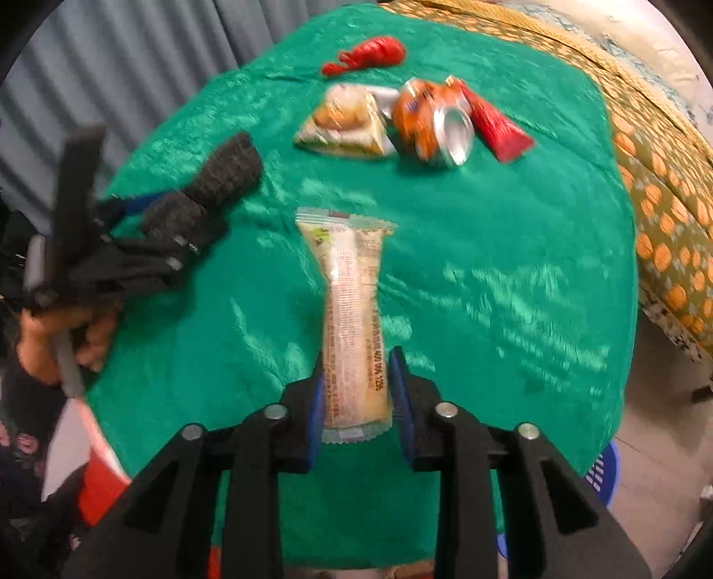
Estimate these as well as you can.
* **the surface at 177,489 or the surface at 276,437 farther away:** the surface at 276,437
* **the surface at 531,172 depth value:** 7.4 inches
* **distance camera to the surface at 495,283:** 6.0 inches
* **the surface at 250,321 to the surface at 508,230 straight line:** 7.1 inches
